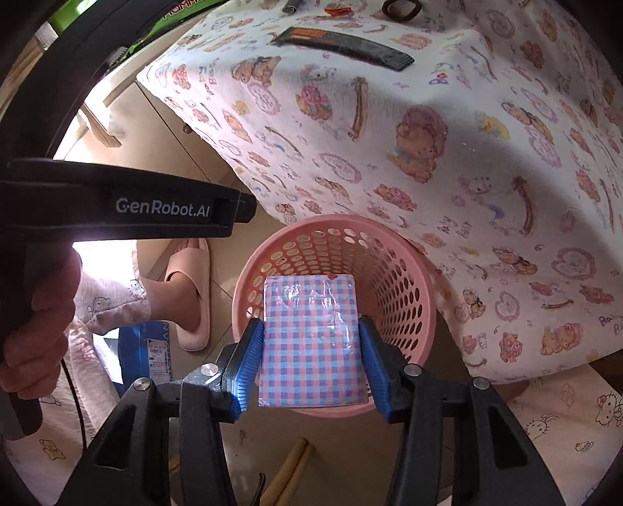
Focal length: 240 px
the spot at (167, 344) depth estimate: 48.6 centimeters
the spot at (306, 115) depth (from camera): 12.1 centimeters
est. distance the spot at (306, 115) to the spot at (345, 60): 4.1 centimeters
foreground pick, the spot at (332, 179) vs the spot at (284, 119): the spot at (284, 119)
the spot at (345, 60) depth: 9.5 centimeters
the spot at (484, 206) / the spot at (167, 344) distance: 63.2 centimeters
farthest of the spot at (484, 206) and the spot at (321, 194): the spot at (321, 194)
